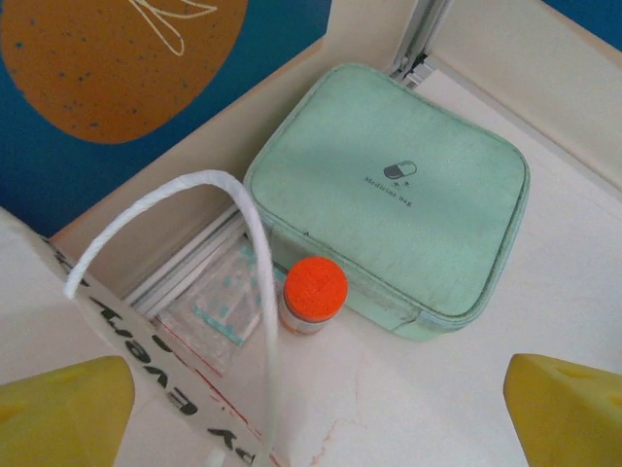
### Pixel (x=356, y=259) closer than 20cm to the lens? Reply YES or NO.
NO

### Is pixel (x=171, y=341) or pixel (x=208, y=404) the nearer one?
Pixel (x=208, y=404) is in front.

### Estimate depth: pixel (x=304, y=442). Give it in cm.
About 36.1cm.

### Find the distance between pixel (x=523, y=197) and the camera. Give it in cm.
The camera is 39.4cm from pixel (x=523, y=197).

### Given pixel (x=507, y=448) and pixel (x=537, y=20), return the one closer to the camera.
Pixel (x=507, y=448) is closer to the camera.

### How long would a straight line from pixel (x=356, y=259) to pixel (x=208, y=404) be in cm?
Somewhere around 20.2cm.

